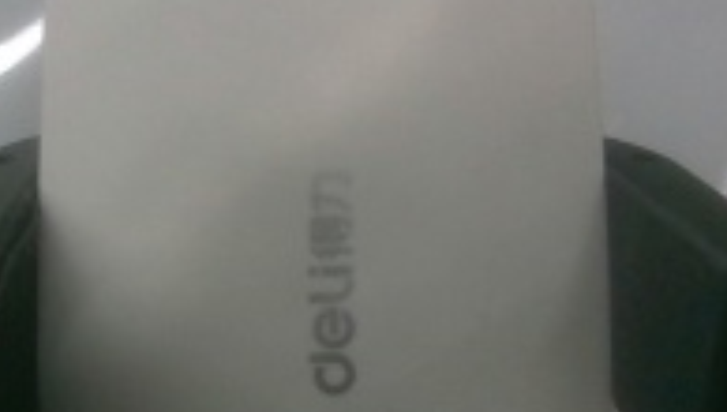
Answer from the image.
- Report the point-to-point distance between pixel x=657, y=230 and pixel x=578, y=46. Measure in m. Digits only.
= 0.023
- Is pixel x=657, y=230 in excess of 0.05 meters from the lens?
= Yes.
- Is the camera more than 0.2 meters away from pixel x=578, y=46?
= No.
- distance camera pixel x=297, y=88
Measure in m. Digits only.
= 0.088
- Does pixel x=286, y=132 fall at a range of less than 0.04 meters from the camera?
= No.
